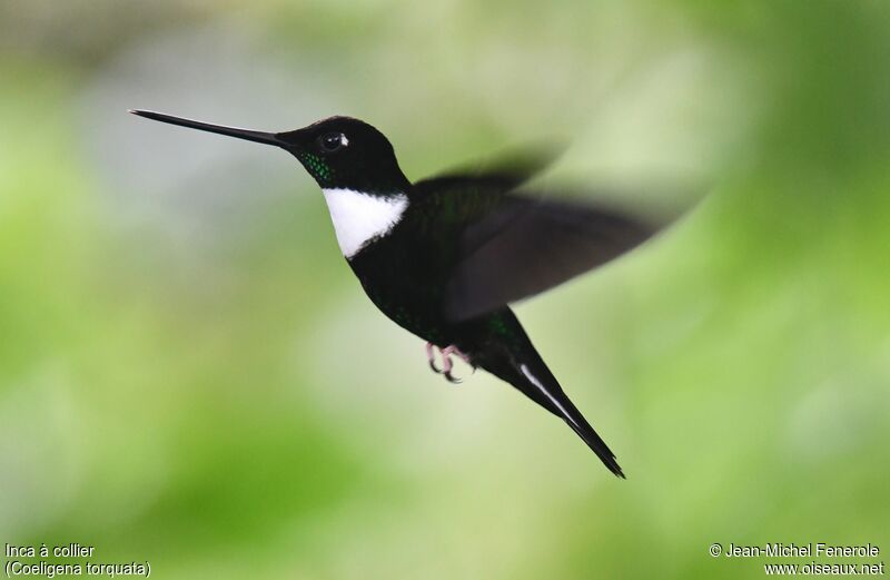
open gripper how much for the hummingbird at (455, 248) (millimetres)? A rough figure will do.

43 mm.

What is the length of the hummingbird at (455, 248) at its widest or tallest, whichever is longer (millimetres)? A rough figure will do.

128 mm.

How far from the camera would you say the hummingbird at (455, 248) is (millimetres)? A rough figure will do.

336 mm.

